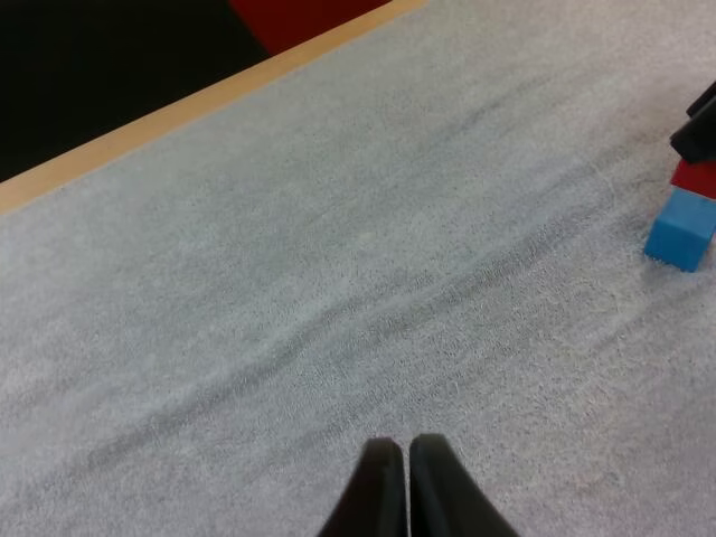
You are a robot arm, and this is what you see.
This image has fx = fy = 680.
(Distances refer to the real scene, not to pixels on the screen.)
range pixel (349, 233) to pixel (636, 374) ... 25.1 cm
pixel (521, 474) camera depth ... 43.5 cm
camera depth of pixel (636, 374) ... 47.2 cm
